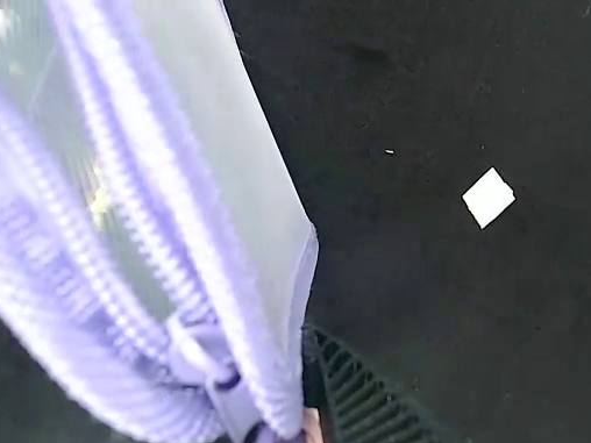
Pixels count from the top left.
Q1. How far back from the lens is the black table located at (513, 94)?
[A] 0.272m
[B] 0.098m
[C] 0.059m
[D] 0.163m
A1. [A]

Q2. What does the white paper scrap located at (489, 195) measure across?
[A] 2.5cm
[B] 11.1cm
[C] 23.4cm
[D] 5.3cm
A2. [A]

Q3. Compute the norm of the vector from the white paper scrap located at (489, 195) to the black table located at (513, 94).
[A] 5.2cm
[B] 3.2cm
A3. [A]

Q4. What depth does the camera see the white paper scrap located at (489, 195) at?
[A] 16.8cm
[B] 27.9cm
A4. [B]

